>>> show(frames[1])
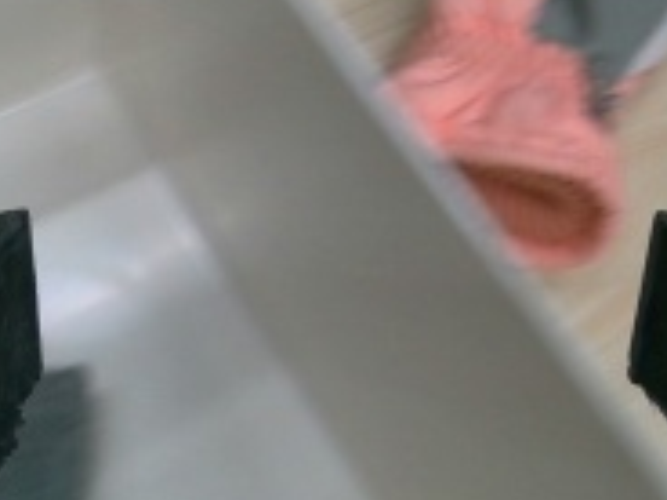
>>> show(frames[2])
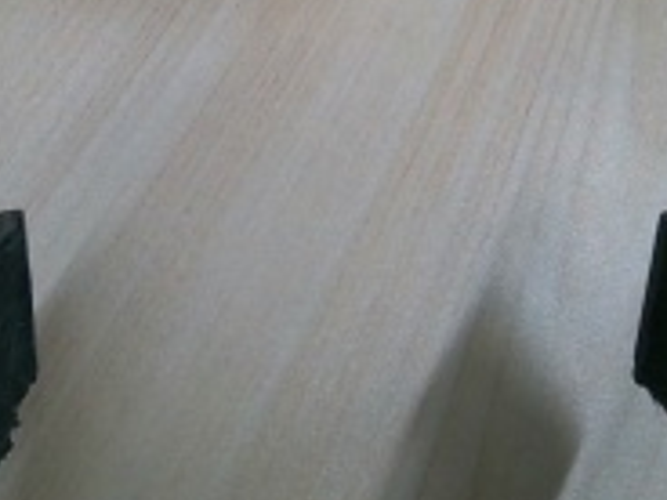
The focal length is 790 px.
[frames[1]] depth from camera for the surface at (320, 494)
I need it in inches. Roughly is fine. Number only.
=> 10
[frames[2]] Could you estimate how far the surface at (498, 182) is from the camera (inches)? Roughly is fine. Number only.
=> 5
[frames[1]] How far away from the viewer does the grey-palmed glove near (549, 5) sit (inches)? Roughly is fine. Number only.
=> 12
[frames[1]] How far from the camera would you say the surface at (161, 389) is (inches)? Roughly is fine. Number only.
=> 10
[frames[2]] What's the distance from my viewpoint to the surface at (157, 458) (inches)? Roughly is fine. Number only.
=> 4
